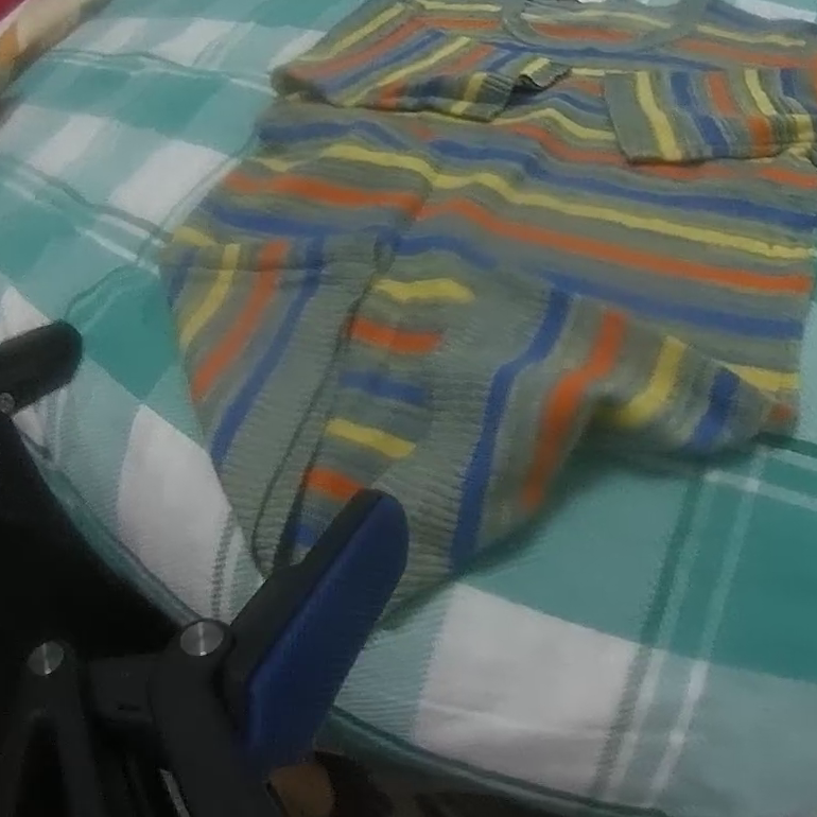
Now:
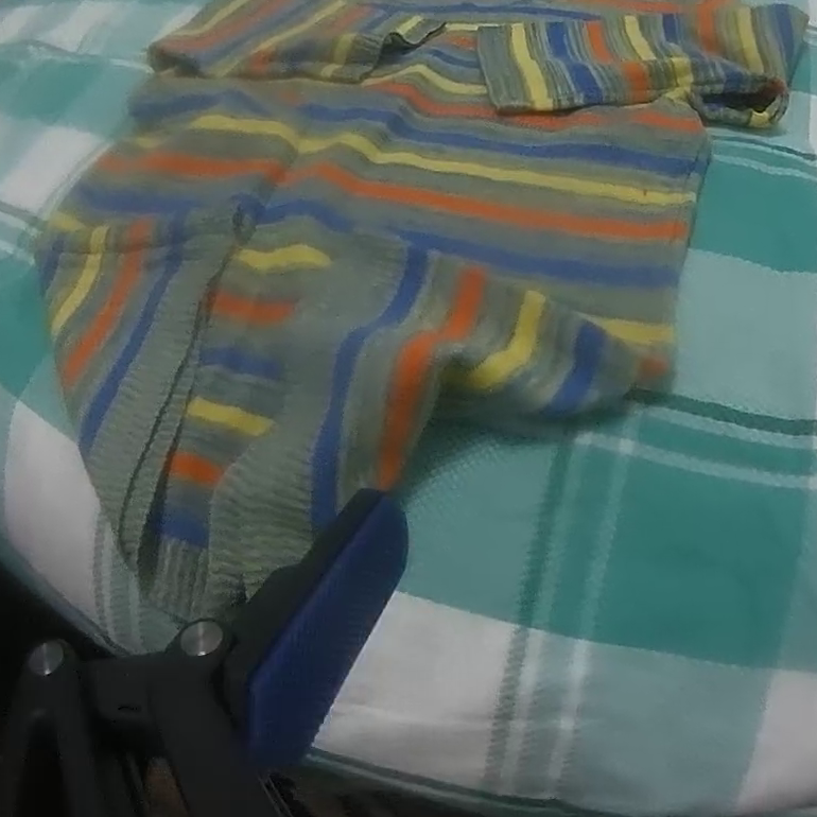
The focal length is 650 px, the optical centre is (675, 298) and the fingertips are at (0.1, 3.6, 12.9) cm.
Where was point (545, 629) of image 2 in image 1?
[666, 649]
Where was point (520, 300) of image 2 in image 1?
[660, 345]
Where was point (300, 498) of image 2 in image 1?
[446, 518]
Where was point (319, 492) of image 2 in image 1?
[466, 514]
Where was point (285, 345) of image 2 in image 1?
[430, 373]
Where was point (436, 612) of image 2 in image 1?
[564, 629]
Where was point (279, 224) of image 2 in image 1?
[420, 257]
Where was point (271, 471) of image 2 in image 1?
[415, 491]
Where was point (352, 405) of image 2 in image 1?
[505, 435]
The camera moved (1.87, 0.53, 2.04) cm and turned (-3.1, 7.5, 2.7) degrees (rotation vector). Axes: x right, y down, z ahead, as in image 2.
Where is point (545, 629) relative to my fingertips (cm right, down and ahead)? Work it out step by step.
In image 1: (666, 649)
Lens distortion: too large to triangulate
Depth ≈ 19.8 cm
Right of the camera ≈ -4.4 cm
Down from the camera ≈ 11.3 cm
Offset = (right, down, depth) - fingertips = (-4.4, 11.3, 19.8) - (0.1, 3.6, 12.9) = (-4.5, 7.7, 6.9) cm
Would the fingertips close on that exact spot? no
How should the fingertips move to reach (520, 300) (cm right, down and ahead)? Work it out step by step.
In image 1: (660, 345)
Lens distortion: small
Corrected for the turn = (660, 345) rotated by (3.1, -7.5, -2.7) degrees = (576, 313)
Parallax in x = 576 - 520 = 56 px
Pixels from centre = 576 - 675 = -99 px
Depth = (focal length * move right - pixels from centre * move ahead) / parallax = (650 * 1.87 - (-99) * 2.04) / 56 = (1215.5 - (-201.96)) / 56 = 1417.46 / 56 = 25.3 cm
Right of the camera = (x - centre x) * depth / focal length = (520 - 675) * 25.3 / 650 = -6.0 cm
Down from the camera = (y - centre y) * depth / focal length = (300 - 298) * 25.3 / 650 = 0.1 cm
Offset = (right, down, depth) - fingertips = (-6.0, 0.1, 25.3) - (0.1, 3.6, 12.9) = (-6.1, -3.5, 12.4) cm
Would the fingertips close on that exact spot? no
